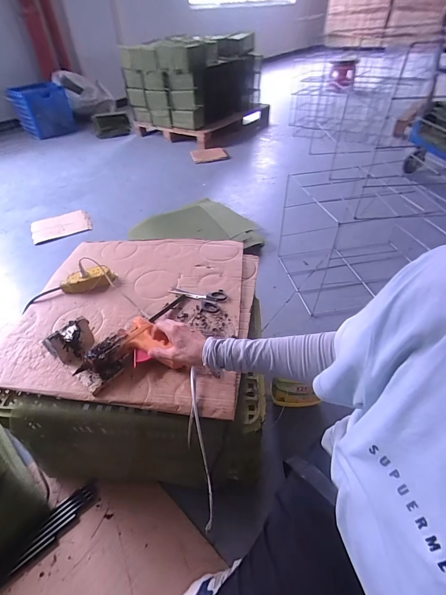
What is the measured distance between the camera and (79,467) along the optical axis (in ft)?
2.28

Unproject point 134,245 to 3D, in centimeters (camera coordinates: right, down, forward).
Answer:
(-28.8, -16.6, 93.5)

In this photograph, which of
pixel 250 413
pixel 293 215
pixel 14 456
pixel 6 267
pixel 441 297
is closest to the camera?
pixel 441 297

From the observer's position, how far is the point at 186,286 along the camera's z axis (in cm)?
77.6

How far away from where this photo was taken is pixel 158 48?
2.24 meters

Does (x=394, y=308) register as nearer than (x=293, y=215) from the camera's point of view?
Yes

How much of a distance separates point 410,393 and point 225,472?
2.070 feet

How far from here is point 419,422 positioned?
8.93 inches

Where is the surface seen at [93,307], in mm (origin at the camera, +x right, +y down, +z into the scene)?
(-333, 25, 735)

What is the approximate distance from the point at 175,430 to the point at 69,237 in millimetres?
1409

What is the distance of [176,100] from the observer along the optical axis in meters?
2.45

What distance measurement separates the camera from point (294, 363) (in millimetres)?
471

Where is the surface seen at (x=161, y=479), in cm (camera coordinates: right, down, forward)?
(-15.3, 44.7, 71.6)

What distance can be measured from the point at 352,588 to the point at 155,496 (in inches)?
20.83

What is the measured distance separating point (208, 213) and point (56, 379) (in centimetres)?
125.6

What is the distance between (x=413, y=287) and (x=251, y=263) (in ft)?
2.05

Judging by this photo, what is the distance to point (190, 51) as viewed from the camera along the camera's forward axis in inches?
88.21

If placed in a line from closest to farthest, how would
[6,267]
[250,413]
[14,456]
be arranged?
[250,413]
[14,456]
[6,267]

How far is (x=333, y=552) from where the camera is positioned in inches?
13.87

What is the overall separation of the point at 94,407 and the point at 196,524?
38.1cm

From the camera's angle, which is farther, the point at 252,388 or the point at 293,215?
the point at 293,215

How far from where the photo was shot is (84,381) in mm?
572
